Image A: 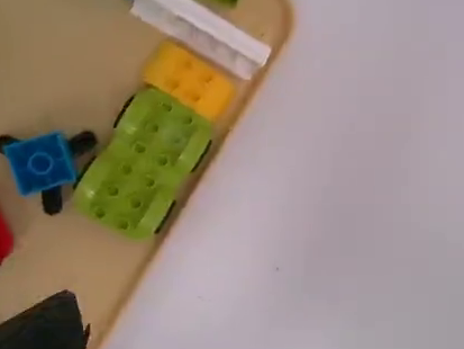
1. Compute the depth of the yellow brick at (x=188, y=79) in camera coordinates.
approximately 30.4 cm
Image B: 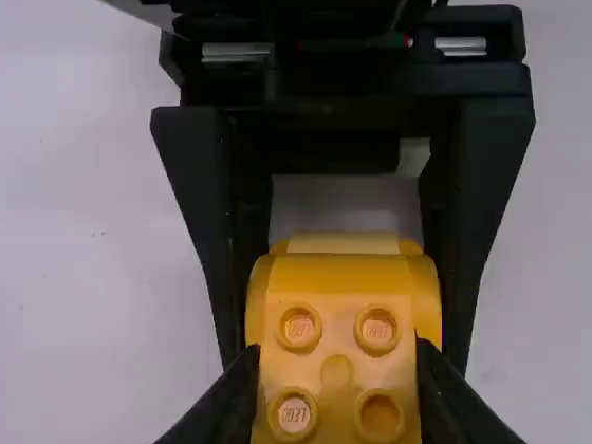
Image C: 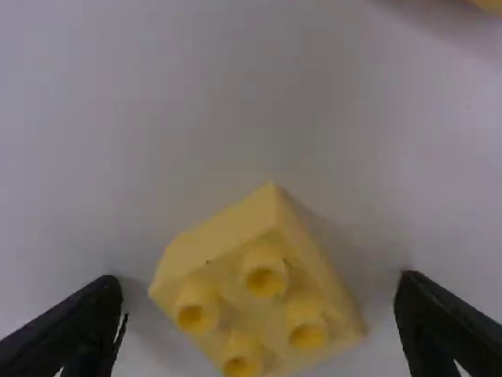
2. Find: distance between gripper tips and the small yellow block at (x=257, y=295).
approximately 2.5 cm
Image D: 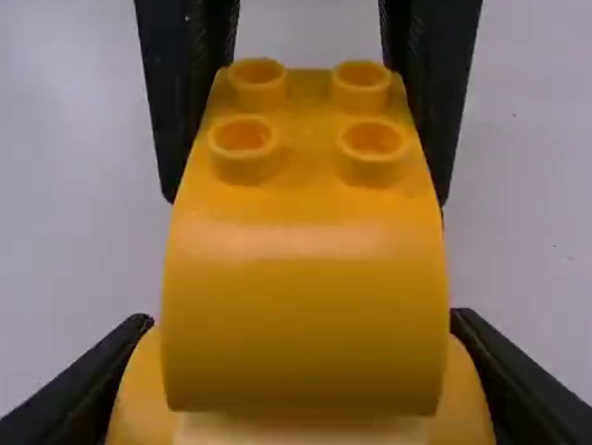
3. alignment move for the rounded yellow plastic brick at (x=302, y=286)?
0.1 cm to the left, 3.7 cm up
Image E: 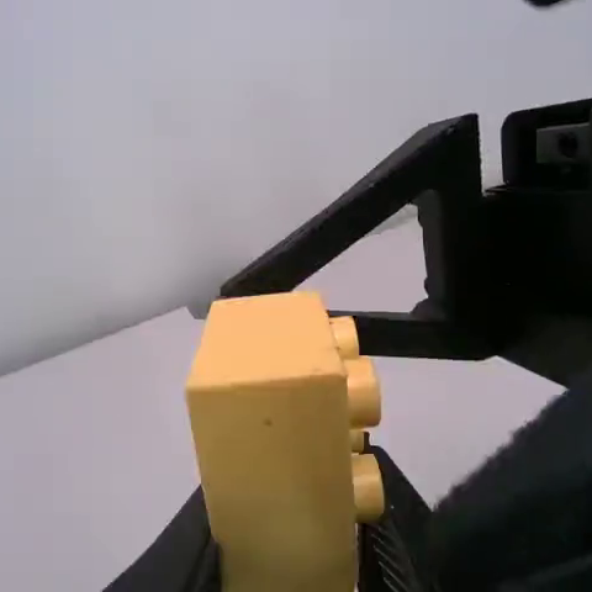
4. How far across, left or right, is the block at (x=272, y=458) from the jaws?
0.4 cm to the left
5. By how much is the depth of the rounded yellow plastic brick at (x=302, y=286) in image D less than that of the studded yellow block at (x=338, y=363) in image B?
3.0 cm
